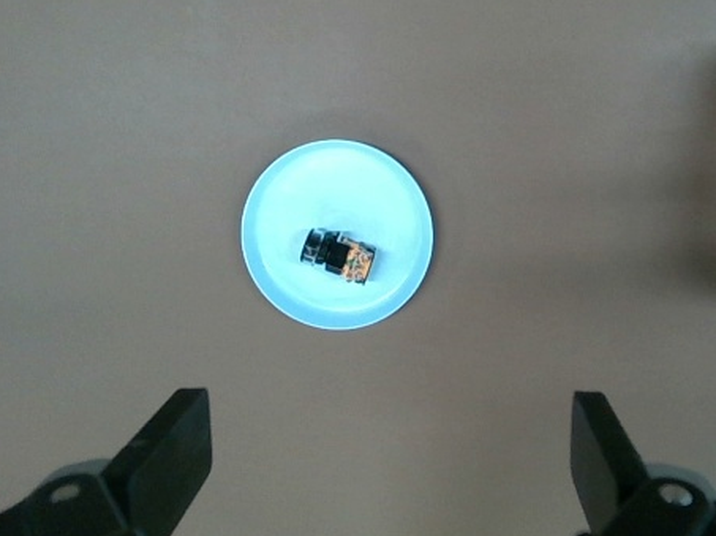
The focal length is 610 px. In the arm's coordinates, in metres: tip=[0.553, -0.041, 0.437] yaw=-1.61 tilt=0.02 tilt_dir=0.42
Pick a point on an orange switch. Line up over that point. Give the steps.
Orange switch: at (337, 256)
Spot straight below the gripper: (425, 228)
Offset right in the picture ≈ -0.084 m
Offset up in the picture ≈ -0.024 m
Picture right, in the arm's axes = (cos(yaw), sin(yaw)) = (cos(-1.61), sin(-1.61)) = (-0.039, -0.999)
Picture up, in the arm's axes = (-sin(yaw), cos(yaw)) = (0.999, -0.039)
Move = offset right · picture right + offset up · picture up = -0.084 · (-0.039, -0.999) + (-0.024) · (0.999, -0.039) = (-0.021, 0.085) m
Goal = tip + move = (0.553, -0.041) + (-0.021, 0.085) = (0.532, 0.044) m
Distance to move = √((-0.021)² + 0.085²) = 0.088 m
Lined up before the move (within 0.02 m)? 0.088 ≥ 0.02, so no
